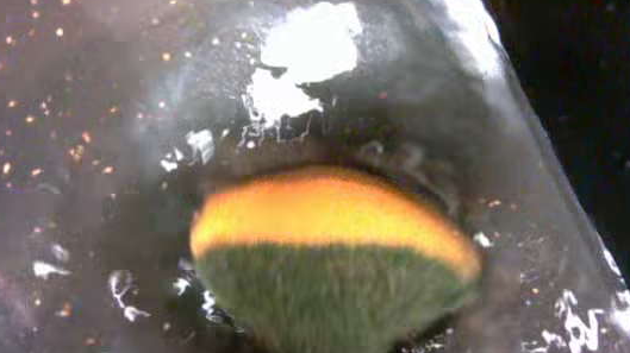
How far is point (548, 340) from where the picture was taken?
94 mm

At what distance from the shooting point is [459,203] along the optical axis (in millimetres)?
88

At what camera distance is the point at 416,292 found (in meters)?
0.07

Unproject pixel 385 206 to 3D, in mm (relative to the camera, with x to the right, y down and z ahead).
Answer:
(14, 6, 77)

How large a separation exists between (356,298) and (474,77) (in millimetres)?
55

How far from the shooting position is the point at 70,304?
0.320 feet

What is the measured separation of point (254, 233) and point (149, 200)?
3.1 cm

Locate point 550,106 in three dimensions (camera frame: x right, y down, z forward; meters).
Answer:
(0.054, -0.016, 0.087)

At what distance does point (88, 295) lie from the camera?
97 mm

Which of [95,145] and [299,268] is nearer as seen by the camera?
[299,268]

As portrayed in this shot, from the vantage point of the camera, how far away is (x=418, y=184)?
0.285ft

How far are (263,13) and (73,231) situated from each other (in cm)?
7.0

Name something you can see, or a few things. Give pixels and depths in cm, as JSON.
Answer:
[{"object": "yellow-and-green sponge", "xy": [330, 264], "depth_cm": 7.2}]

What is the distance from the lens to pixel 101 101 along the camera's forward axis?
93 mm

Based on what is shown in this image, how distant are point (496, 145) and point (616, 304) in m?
0.05

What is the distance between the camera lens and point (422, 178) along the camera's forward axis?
0.09 meters

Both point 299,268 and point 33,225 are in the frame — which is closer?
point 299,268
